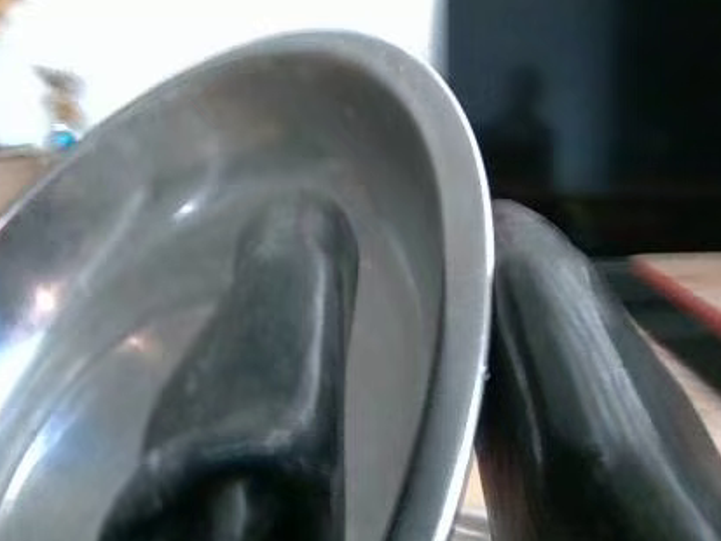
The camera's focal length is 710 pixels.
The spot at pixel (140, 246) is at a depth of 202 millimeters.
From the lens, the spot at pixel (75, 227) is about 207 millimeters away.
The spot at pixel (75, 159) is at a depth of 205 millimeters.
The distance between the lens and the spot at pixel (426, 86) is 115 millimeters.
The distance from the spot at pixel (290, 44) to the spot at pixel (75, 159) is 84 millimeters.
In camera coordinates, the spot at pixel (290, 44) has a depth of 156 millimeters.
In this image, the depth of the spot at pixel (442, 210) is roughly 87 millimeters.
